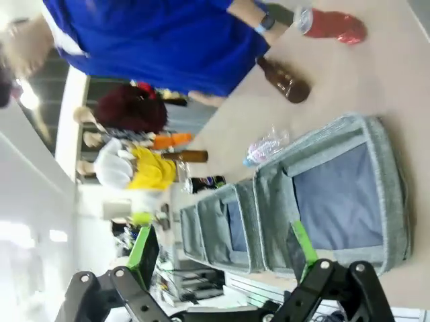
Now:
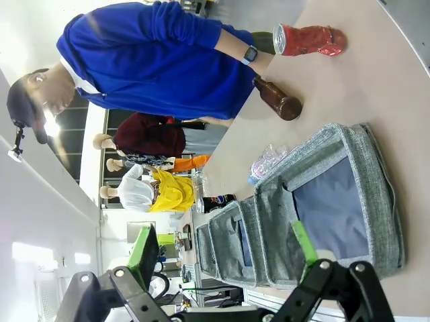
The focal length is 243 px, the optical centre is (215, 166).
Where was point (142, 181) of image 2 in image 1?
[120, 157]
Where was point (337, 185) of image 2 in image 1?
[344, 174]
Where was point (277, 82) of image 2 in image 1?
[283, 63]
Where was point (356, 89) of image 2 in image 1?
[371, 80]
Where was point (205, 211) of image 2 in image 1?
[193, 192]
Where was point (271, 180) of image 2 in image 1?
[273, 164]
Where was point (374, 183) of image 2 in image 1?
[390, 176]
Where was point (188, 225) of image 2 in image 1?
[166, 204]
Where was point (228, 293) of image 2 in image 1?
[205, 274]
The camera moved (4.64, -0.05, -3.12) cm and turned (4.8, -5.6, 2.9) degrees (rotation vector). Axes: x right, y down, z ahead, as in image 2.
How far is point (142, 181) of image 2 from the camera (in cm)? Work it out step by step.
Match in image 1: (120, 157)
Lens distortion: too large to triangulate
Estimated depth ≈ 261.5 cm
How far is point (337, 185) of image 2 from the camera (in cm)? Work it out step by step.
Match in image 1: (344, 174)
Lens distortion: too large to triangulate
Estimated depth ≈ 37.9 cm
